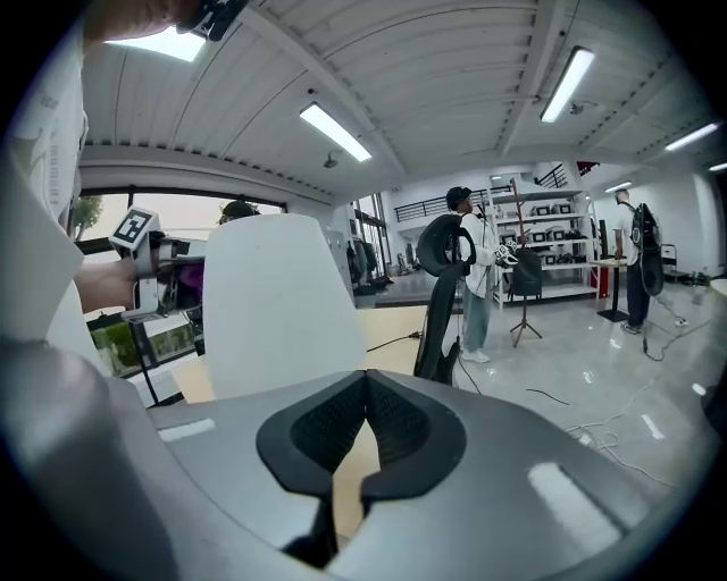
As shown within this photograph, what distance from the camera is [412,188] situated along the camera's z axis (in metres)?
4.78

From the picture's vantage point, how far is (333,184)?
3411 mm

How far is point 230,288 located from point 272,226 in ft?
0.23

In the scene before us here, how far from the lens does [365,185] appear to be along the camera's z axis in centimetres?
359.9

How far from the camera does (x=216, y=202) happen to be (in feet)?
6.49

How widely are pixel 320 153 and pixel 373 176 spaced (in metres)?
1.39

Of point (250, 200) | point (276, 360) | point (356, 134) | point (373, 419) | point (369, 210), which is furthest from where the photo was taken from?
point (369, 210)

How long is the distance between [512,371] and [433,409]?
1.71m

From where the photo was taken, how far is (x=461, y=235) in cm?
48.6

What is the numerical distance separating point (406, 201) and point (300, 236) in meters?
5.65

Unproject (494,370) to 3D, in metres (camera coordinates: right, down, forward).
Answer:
(1.111, 0.720, 1.189)

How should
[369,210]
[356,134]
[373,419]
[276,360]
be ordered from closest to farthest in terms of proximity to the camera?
[373,419], [276,360], [356,134], [369,210]

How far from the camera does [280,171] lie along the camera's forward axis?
247.1 centimetres

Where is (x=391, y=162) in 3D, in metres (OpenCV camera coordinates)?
(0.481, -2.347, 2.804)

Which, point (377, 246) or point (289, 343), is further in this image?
point (377, 246)

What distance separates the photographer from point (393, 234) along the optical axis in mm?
5372

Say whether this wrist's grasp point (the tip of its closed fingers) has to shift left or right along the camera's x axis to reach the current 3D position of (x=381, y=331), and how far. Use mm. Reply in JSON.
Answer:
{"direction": "right", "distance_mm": 73}

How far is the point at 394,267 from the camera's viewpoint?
5.43 meters

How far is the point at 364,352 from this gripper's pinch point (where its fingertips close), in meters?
0.09

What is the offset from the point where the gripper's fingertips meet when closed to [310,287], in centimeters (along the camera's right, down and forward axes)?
(-4.5, -5.3, 5.0)

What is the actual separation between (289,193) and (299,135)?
1.35m

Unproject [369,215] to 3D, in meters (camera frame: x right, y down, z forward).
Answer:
(0.119, -2.172, 4.930)

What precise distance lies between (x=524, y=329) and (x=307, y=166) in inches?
158.97

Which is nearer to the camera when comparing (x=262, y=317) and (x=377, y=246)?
(x=262, y=317)

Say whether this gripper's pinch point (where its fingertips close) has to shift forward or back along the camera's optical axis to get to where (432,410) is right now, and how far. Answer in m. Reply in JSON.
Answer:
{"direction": "back", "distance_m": 0.043}

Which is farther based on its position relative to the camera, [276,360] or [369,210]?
[369,210]

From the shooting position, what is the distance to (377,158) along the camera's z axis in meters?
2.63
